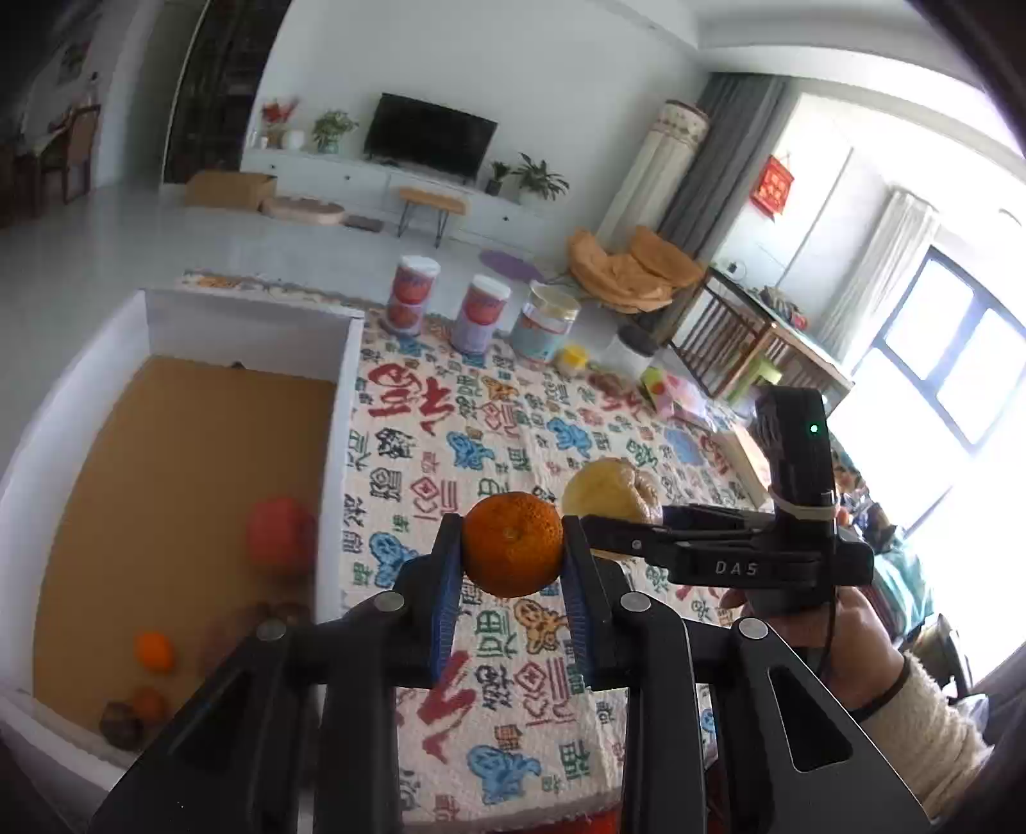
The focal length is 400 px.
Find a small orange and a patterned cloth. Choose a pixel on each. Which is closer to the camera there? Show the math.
Small orange: at (511, 531), depth ≈ 10.6 cm
Patterned cloth: at (511, 742), depth ≈ 24.5 cm
Comparison: 10.6 < 24.5
Closer: small orange
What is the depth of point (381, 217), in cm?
239.2
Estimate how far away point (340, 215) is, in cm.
213.9
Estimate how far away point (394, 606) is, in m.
0.076
